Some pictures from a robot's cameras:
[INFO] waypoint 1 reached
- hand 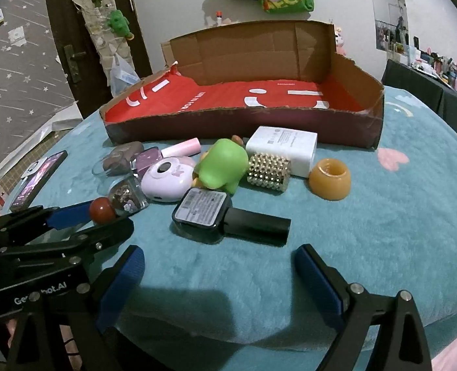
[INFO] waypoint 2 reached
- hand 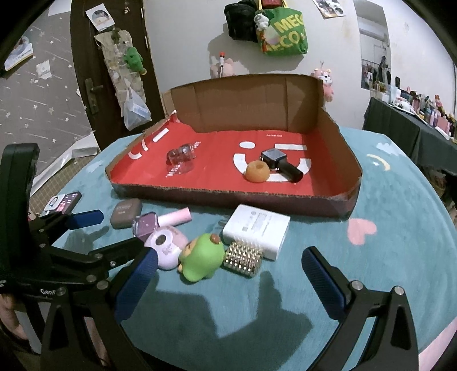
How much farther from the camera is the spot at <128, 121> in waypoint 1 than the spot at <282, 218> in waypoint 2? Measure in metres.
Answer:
0.056 m.
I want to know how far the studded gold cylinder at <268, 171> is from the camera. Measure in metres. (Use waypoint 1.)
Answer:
About 0.149 m.
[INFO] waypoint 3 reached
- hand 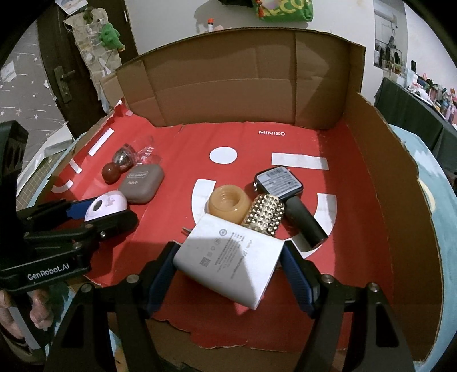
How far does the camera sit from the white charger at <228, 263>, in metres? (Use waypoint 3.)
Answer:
About 0.094 m.
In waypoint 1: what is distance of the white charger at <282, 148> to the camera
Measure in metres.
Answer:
About 0.160 m.
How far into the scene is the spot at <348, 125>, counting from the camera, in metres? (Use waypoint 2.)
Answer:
About 1.093 m.
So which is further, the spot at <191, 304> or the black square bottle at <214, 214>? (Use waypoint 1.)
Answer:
The black square bottle at <214, 214>.
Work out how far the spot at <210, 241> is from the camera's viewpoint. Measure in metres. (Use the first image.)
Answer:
About 0.129 m.
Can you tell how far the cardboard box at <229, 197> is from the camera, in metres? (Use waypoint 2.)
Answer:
About 0.192 m.
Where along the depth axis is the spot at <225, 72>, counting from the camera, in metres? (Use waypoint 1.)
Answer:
About 0.400 m.
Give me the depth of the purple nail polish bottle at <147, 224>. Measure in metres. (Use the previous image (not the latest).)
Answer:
About 0.196 m.
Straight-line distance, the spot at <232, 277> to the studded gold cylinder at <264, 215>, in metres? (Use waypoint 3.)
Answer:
About 0.050 m.
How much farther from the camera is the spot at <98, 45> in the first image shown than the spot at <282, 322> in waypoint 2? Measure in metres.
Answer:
0.697 m.
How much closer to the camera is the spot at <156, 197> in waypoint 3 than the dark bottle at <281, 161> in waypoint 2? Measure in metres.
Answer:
0.083 m.
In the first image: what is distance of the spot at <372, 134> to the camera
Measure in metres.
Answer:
About 0.163 m.
